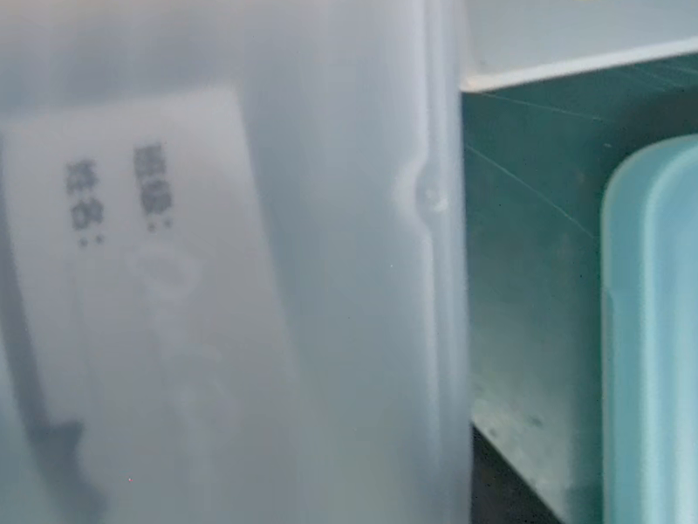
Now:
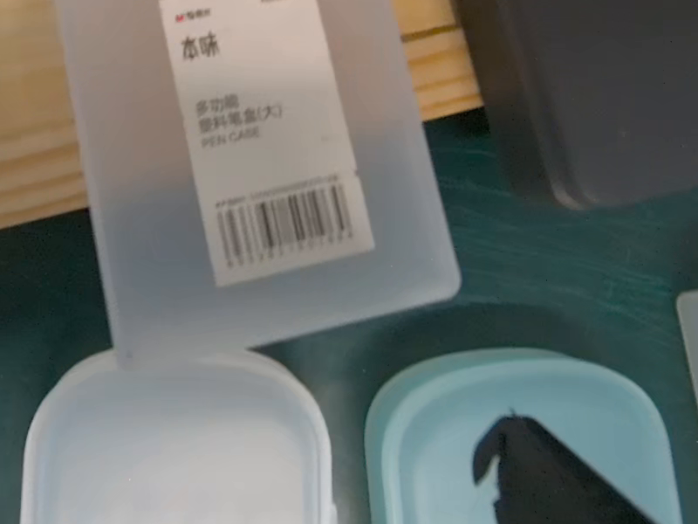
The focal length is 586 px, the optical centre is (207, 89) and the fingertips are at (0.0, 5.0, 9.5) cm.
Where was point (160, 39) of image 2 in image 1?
out of view
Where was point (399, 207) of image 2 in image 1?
out of view
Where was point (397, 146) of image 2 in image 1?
out of view
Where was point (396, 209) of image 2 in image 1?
out of view
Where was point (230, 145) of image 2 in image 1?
out of view
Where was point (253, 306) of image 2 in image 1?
[616, 20]
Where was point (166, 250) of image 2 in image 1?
out of view
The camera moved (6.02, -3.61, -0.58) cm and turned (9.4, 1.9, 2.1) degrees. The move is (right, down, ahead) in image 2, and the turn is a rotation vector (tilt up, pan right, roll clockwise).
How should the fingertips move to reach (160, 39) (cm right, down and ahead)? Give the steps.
In image 1: out of view, so can't triangulate
Depth ~ 12.1 cm
Right of the camera = (x - centre x) * depth / focal length = (160 - 207) * 12.1 / 586 = -1.0 cm
Down from the camera = (y - centre y) * depth / focal length = (39 - 89) * 12.1 / 586 = -1.0 cm
Offset = (right, down, depth) - fingertips = (-1.0, -1.0, 12.1) - (0.0, 5.0, 9.5) = (-1.0, -6.0, 2.6) cm
If I closed now, would that point be between the fingertips? no
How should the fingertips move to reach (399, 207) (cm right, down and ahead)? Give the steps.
In image 1: out of view, so can't triangulate
Depth ~ 11.8 cm
Right of the camera ~ 3.9 cm
Down from the camera ~ 2.2 cm
Offset = (right, down, depth) - fingertips = (3.9, 2.2, 11.8) - (0.0, 5.0, 9.5) = (3.9, -2.8, 2.3) cm
If I closed now, would that point be between the fingertips? no
